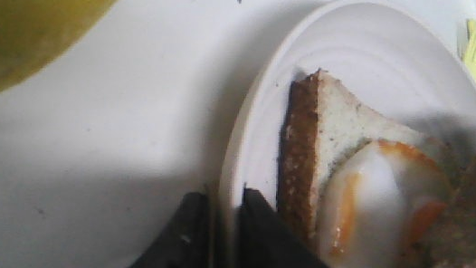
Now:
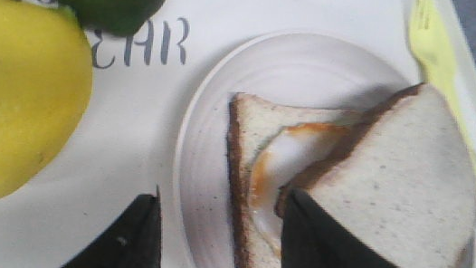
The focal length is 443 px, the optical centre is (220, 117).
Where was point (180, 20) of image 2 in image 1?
out of view
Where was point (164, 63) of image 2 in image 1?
out of view
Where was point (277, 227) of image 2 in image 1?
out of view
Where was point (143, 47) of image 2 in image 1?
out of view
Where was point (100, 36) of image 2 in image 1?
out of view
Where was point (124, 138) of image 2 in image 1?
[137, 91]
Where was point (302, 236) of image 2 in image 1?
on the gripper
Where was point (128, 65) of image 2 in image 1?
out of view
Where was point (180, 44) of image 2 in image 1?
out of view
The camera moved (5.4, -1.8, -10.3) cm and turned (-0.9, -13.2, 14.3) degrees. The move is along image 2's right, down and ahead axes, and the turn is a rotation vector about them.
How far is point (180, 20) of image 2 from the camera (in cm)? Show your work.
Same point in image 1: out of view, so can't triangulate
Estimated depth ≈ 26.8 cm
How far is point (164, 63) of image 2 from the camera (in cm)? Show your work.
Same point in image 1: out of view, so can't triangulate
Estimated depth ≈ 25.5 cm
